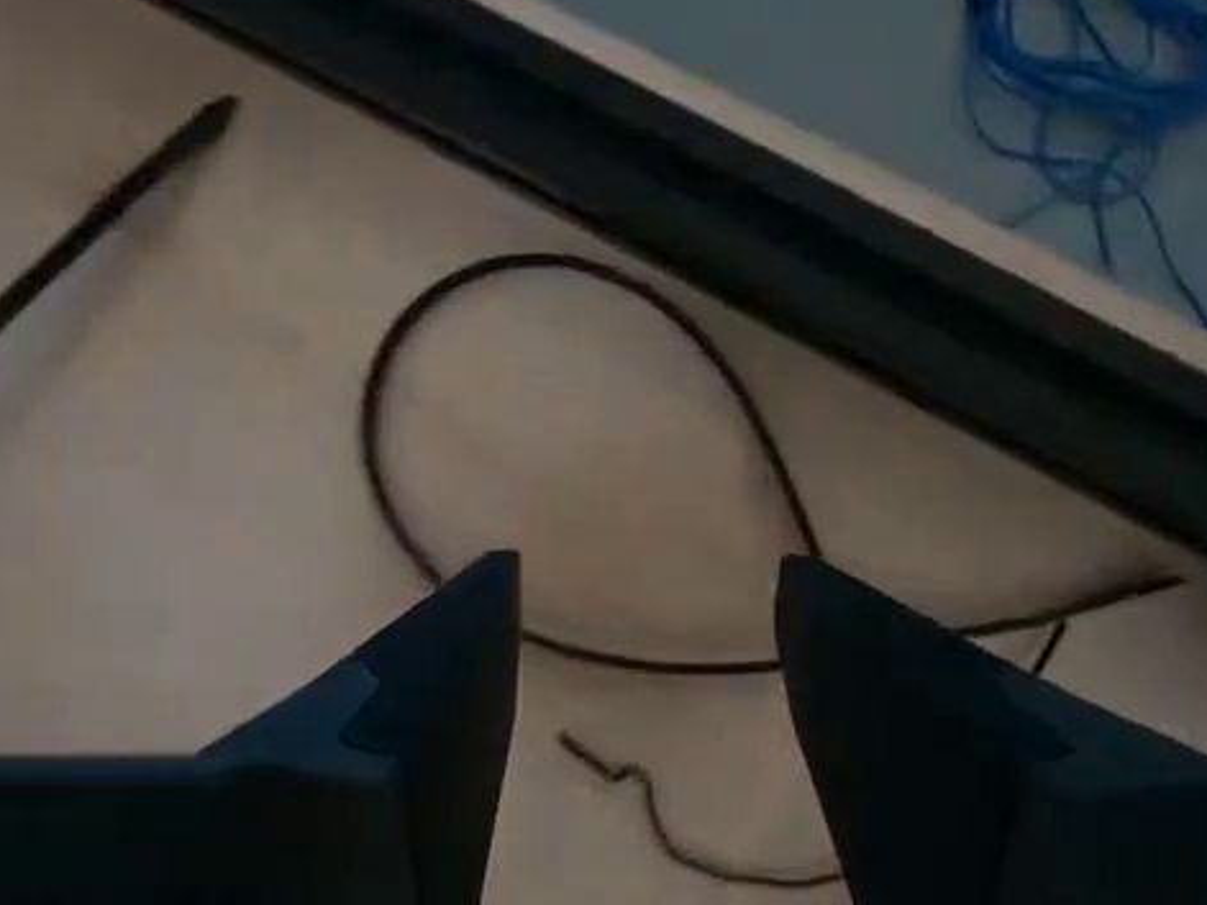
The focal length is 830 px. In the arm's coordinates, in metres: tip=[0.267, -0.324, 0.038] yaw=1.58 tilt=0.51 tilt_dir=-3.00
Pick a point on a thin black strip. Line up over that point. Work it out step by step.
Thin black strip: at (185, 144)
Spot straight below the gripper: (650, 584)
Gap right in the picture: about -0.091 m
Gap up in the picture: about 0.086 m
Picture right, in the arm's axes = (cos(yaw), sin(yaw)) = (cos(1.58), sin(1.58)) = (-0.009, 1.000)
Picture up, in the arm's axes = (-sin(yaw), cos(yaw)) = (-1.000, -0.009)
Move = gap right * picture right + gap up * picture up = -0.091 * (-0.009, 1.000) + 0.086 * (-1.000, -0.009) = (-0.085, -0.092) m
New position = tip + move = (0.267, -0.324) + (-0.085, -0.092) = (0.182, -0.416) m
Length of the move = sqrt((-0.085)^2 + (-0.092)^2) = 0.125 m
Lined up before moving (within 0.02 m)? 0.125 >= 0.02, so no
